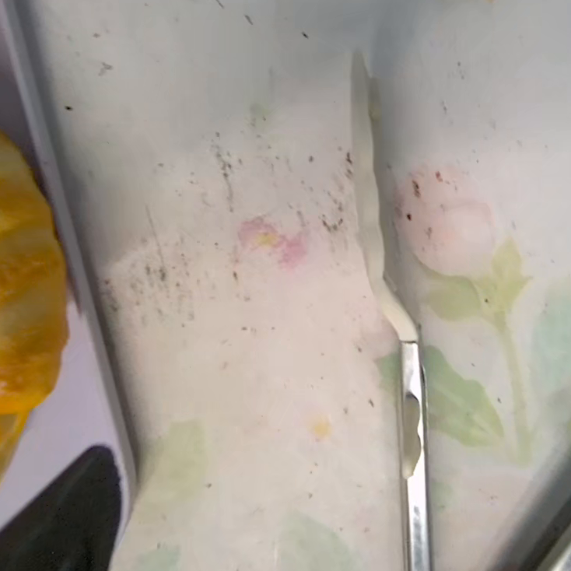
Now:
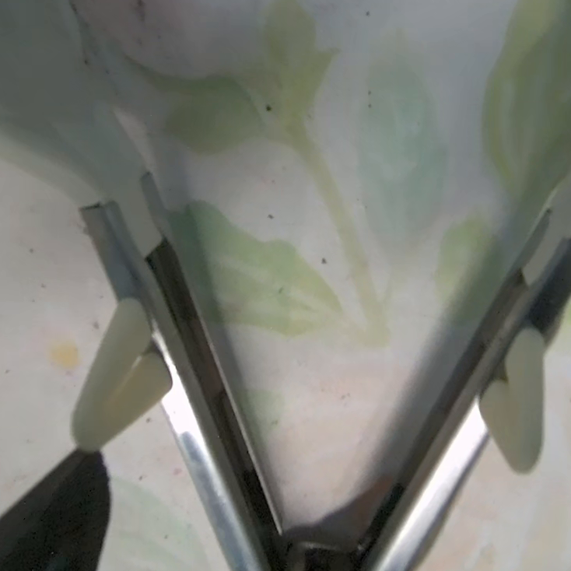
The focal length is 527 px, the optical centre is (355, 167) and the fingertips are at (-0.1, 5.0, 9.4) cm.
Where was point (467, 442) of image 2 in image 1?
out of view
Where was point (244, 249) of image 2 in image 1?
[452, 382]
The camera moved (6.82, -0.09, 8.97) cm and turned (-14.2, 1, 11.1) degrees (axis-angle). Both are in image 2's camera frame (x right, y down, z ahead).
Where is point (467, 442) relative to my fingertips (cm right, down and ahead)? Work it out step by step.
Same point in image 1: out of view, so can't triangulate
Depth ≈ 11.3 cm
Right of the camera ≈ 2.4 cm
Down from the camera ≈ 5.5 cm
From the fingertips = (right, down, depth) - fingertips = (2.4, 5.5, 11.3) - (-0.1, 5.0, 9.4) = (2.5, 0.5, 1.9) cm
Between the fingers? maybe
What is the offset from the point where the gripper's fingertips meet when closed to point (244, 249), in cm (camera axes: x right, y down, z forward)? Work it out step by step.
Same point in image 1: (452, 382)
Lens distortion: small
Without the rotation = (452, 382) rotated by (14.2, -1, -11.1) degrees = (462, 221)
Shift in x = 462 - 244 = 218 px
Pixels from centre = 462 - 355 = 107 px
Depth = (focal length * move right - pixels from centre * move ahead) / shift = (527 * 6.82 - 107 * 8.97) / 218 = (3594.14 - 959.79) / 218 = 2634.35 / 218 = 12.1 cm
Right of the camera = (x - centre x) * depth / focal length = (244 - 355) * 12.1 / 527 = -2.5 cm
Down from the camera = (y - centre y) * depth / focal length = (249 - 167) * 12.1 / 527 = 1.9 cm
From the fingertips = (right, down, depth) - fingertips = (-2.5, 1.9, 12.1) - (-0.1, 5.0, 9.4) = (-2.4, -3.1, 2.7) cm
Between the fingers? no
